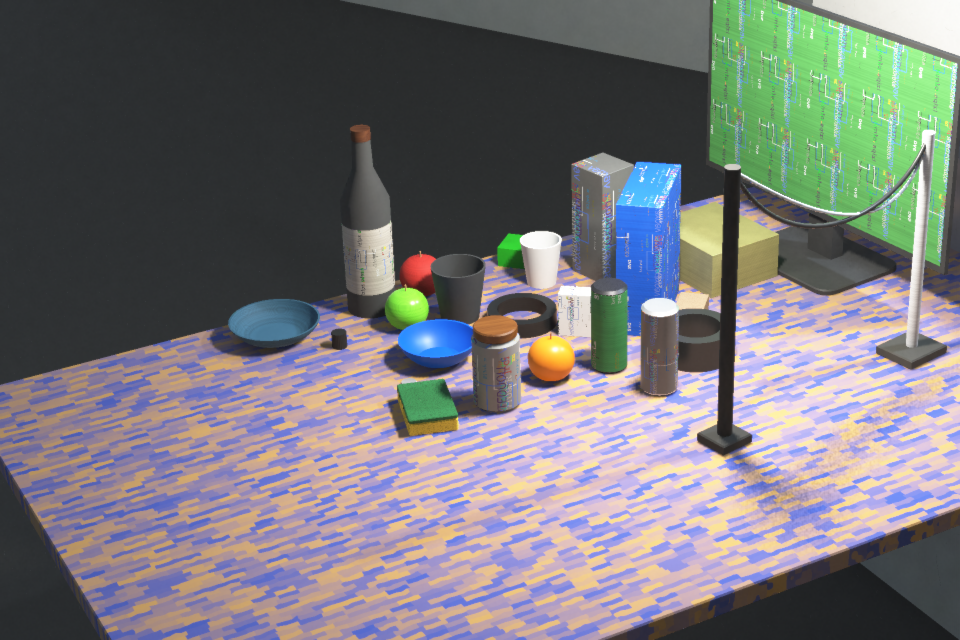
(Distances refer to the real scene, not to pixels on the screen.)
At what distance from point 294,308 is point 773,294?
0.749 metres

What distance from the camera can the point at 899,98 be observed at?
2750 millimetres

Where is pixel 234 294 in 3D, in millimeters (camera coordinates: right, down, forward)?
(-609, -63, 4616)

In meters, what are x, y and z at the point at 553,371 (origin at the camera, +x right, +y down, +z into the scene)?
(0.105, 0.074, 2.662)

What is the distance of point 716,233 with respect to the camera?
9.680 feet

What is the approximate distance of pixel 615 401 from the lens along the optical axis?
263.7 centimetres

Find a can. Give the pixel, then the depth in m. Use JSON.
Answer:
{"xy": [609, 325], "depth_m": 2.668}

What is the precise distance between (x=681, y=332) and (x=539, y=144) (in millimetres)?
2707

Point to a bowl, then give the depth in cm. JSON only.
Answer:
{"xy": [436, 342], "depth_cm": 279.6}

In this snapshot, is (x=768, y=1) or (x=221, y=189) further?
(x=221, y=189)

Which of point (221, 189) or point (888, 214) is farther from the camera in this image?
point (221, 189)

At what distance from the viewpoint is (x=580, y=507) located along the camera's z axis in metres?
2.397

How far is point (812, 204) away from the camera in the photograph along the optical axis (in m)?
2.982

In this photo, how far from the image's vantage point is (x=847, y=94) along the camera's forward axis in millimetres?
2841

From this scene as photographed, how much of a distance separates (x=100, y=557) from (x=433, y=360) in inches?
23.61

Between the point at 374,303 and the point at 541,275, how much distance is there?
27.3 centimetres

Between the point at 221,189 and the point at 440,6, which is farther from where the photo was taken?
the point at 440,6

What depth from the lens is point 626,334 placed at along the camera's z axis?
269.2 centimetres

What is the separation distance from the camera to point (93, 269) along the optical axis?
4.773 metres
